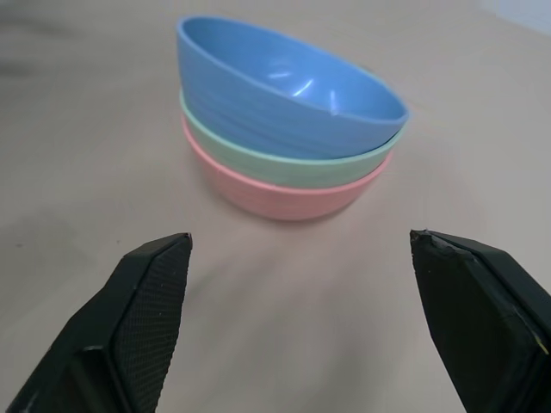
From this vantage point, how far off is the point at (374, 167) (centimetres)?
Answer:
Roughly 20.3 cm.
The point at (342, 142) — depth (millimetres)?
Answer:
The camera is 175 mm from the point at (342, 142).
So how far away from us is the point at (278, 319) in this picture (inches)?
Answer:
Approximately 7.3 in.
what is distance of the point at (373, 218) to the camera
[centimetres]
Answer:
Depth: 24.2 cm.
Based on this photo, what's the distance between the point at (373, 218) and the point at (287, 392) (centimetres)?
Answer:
That's roughly 13.2 cm.
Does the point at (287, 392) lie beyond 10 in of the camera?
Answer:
no
